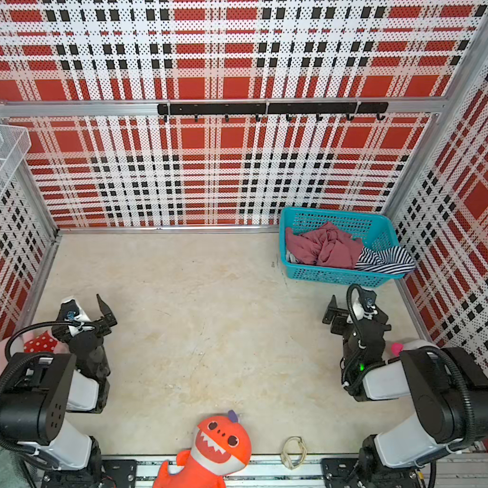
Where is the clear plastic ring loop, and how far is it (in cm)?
(295, 437), 79.7 cm
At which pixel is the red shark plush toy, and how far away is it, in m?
(224, 437), 0.722 m
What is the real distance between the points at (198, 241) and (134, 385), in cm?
52.2
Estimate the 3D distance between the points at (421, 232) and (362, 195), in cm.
21.9
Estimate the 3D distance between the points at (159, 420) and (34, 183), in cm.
81.2
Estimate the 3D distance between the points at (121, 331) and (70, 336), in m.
0.199
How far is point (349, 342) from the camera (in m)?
0.750
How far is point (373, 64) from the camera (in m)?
0.848
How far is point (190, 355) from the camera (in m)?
0.940
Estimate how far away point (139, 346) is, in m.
0.967
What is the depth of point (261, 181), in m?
1.152
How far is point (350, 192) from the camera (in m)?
1.168
